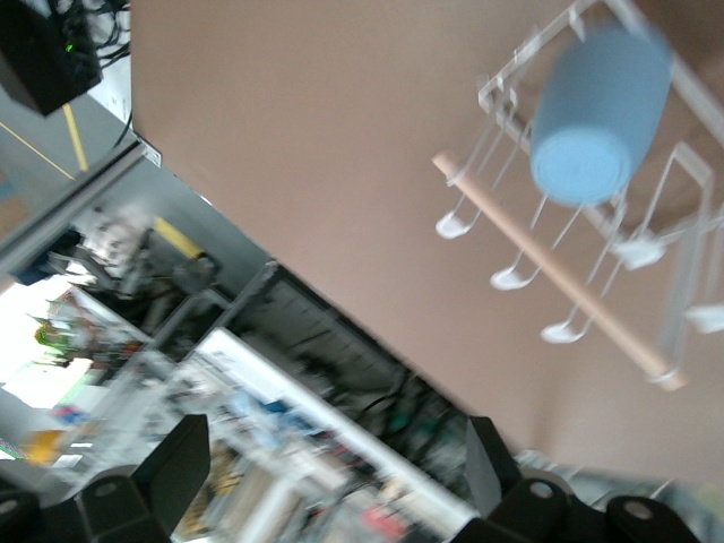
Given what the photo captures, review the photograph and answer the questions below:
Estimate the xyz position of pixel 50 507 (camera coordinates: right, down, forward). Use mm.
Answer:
(-76, 55, 104)

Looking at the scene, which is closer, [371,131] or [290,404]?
[371,131]

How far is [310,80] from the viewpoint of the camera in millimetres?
519

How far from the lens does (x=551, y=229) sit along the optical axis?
50.7 cm

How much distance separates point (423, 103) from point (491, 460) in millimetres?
417

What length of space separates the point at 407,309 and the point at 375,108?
1.360 ft

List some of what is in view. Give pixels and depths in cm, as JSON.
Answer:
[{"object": "cup holder", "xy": [641, 250], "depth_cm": 26.8}]

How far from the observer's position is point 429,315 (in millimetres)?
796

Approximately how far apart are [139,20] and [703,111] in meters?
0.659

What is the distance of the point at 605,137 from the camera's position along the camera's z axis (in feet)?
0.736

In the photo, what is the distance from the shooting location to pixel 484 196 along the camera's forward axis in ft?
0.917

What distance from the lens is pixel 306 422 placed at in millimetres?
2243

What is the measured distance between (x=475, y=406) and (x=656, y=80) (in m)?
0.874

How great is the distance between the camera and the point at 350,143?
0.565 metres

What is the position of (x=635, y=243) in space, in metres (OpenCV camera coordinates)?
(0.167, -0.020, 0.270)

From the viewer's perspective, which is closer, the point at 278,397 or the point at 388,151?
the point at 388,151

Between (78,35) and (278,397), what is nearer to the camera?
(78,35)

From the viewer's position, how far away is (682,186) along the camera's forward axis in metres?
0.389
